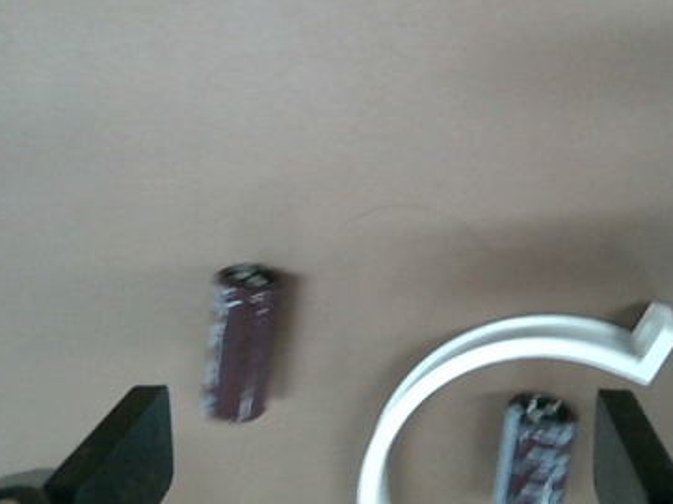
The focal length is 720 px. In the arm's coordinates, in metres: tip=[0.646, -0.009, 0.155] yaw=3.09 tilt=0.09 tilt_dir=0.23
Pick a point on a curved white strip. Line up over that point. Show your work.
Curved white strip: at (634, 356)
Going straight down, the gripper lands at: (434, 257)
Gap right in the image: about 0.083 m
Gap up in the image: about -0.035 m
Image right, in the arm's axes = (cos(yaw), sin(yaw)) = (cos(3.09), sin(3.09)) = (-0.999, 0.052)
Image up, in the arm's axes = (-sin(yaw), cos(yaw)) = (-0.052, -0.999)
Move = gap right * image right + gap up * image up = 0.083 * (-0.999, 0.052) + (-0.035) * (-0.052, -0.999) = (-0.081, 0.039) m
Target = tip + move = (0.646, -0.009) + (-0.081, 0.039) = (0.565, 0.030) m
Distance to move = sqrt((-0.081)^2 + 0.039^2) = 0.090 m
Lined up before the move (within 0.02 m)? 0.090 >= 0.02, so no
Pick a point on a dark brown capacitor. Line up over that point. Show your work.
Dark brown capacitor: at (246, 287)
Going straight down, the gripper lands at: (434, 257)
Gap right in the image: about -0.078 m
Gap up in the image: about -0.008 m
Image right, in the arm's axes = (cos(yaw), sin(yaw)) = (cos(3.09), sin(3.09)) = (-0.999, 0.052)
Image up, in the arm's axes = (-sin(yaw), cos(yaw)) = (-0.052, -0.999)
Move = gap right * image right + gap up * image up = -0.078 * (-0.999, 0.052) + (-0.008) * (-0.052, -0.999) = (0.078, 0.004) m
Target = tip + move = (0.646, -0.009) + (0.078, 0.004) = (0.724, -0.005) m
Distance to move = sqrt(0.078^2 + 0.004^2) = 0.078 m
Lined up before the move (within 0.02 m)? 0.078 >= 0.02, so no
